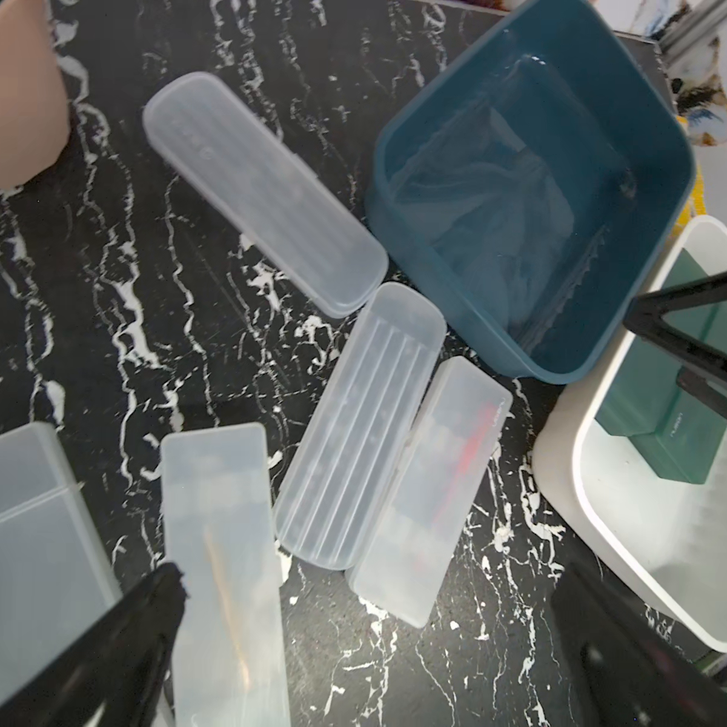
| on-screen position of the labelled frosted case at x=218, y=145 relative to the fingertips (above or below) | above |
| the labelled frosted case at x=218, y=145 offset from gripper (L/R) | left: 12.1 cm |
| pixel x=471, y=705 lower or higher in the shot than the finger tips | lower |
